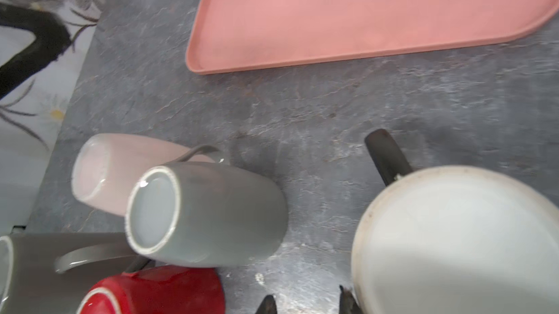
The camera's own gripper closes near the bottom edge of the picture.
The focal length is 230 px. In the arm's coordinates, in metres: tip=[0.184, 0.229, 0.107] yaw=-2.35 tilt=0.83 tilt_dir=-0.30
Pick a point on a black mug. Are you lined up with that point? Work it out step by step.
Black mug: pixel (479, 274)
Spot straight below the gripper: (305, 308)
Error right in the image ≈ 0.063 m
Error up in the image ≈ 0.014 m
Image right, in the arm's axes = (cos(yaw), sin(yaw)) = (cos(-2.35), sin(-2.35)) = (-0.703, -0.711)
Image up, in the arm's axes = (-sin(yaw), cos(yaw)) = (0.711, -0.703)
Move = error right · image right + error up · image up = 0.063 · (-0.703, -0.711) + 0.014 · (0.711, -0.703) = (-0.034, -0.055) m
Target = tip + move = (0.184, 0.229) + (-0.034, -0.055) = (0.150, 0.174) m
Length of the move = √((-0.034)² + (-0.055)²) = 0.065 m
Lined up (within 0.02 m)? 0.065 ≥ 0.02, so no
